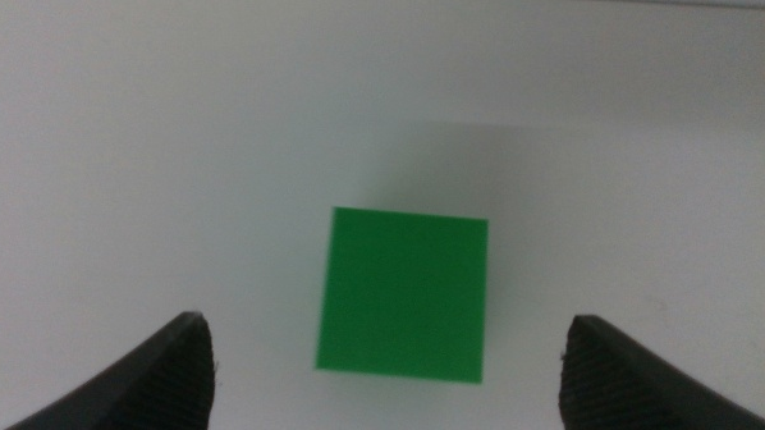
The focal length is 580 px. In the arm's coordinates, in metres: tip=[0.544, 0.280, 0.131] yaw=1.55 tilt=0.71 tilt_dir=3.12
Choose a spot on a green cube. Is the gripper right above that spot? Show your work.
Green cube: at (404, 294)
Going straight down, the gripper lands at: (376, 377)
Error right in the image ≈ 0.008 m
Error up in the image ≈ 0.024 m
Image right, in the arm's axes = (cos(yaw), sin(yaw)) = (cos(1.55), sin(1.55)) = (0.021, 1.000)
Image up, in the arm's axes = (-sin(yaw), cos(yaw)) = (-1.000, 0.021)
Move = error right × image right + error up × image up = 0.008 × (0.021, 1.000) + 0.024 × (-1.000, 0.021) = (-0.024, 0.009) m
Target = tip + move = (0.544, 0.280) + (-0.024, 0.009) = (0.520, 0.289) m
Length of the move = √((-0.024)² + 0.009²) = 0.026 m
Lined up (within 0.02 m)? 0.026 ≥ 0.02, so no
